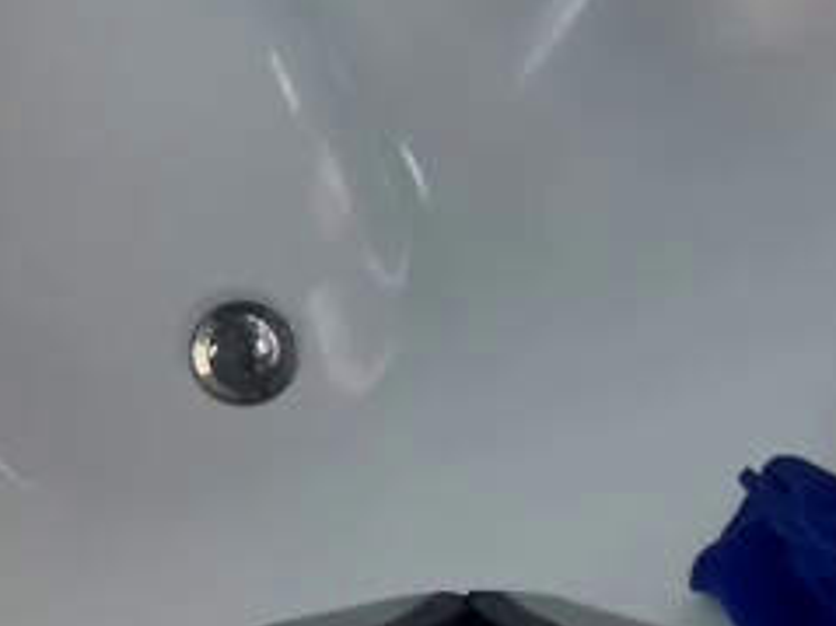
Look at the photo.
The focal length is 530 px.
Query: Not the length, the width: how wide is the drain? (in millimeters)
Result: 72 millimetres
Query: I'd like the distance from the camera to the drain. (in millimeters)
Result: 332 millimetres
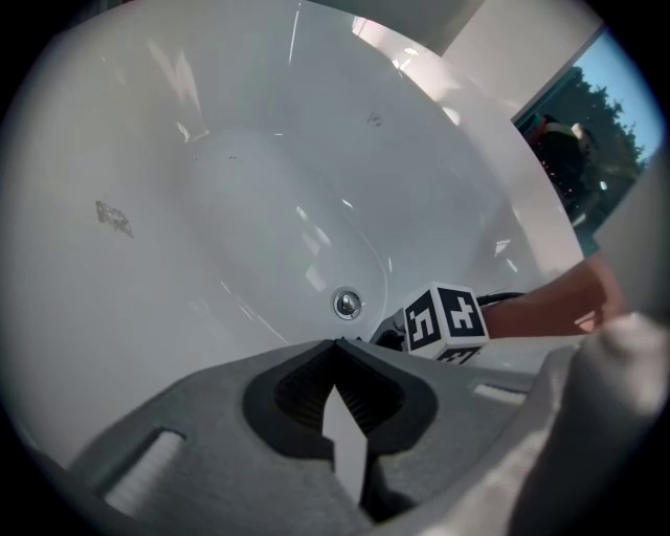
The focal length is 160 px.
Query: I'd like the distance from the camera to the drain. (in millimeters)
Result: 369 millimetres
